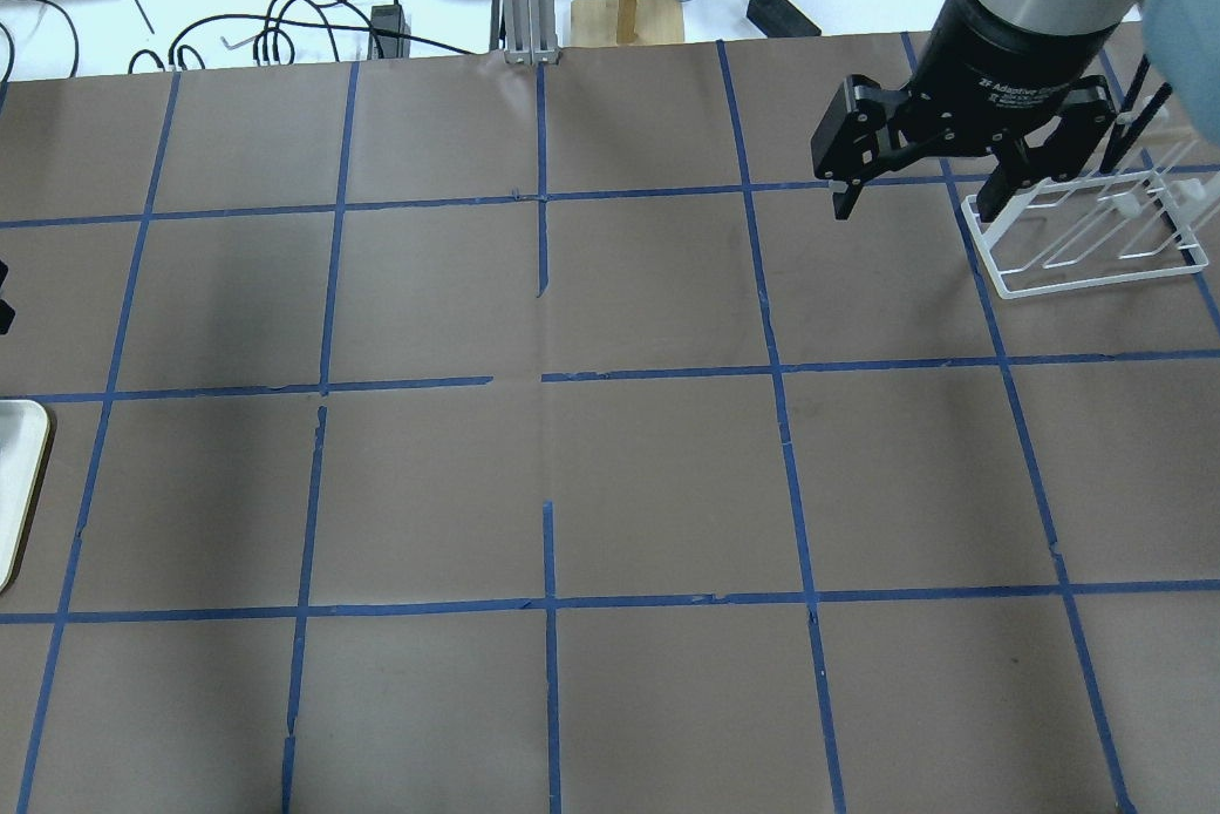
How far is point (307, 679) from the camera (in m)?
0.769
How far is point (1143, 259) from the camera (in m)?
0.901
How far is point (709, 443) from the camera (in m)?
0.842
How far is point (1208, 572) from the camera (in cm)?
76.6
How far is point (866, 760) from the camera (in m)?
0.716
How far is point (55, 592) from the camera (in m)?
0.816
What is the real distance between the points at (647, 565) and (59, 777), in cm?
57.5
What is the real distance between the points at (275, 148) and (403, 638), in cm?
63.5
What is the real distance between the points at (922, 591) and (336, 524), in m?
0.570
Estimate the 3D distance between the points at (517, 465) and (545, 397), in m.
0.081
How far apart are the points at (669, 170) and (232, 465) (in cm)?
60.5
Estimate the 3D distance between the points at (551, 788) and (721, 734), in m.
0.158
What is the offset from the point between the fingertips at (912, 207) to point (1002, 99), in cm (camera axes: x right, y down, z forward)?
-2.0, -2.2, -13.7
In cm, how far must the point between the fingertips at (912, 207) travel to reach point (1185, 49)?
29.6
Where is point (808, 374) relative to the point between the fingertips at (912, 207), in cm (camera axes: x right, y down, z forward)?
4.6, 10.3, 33.3
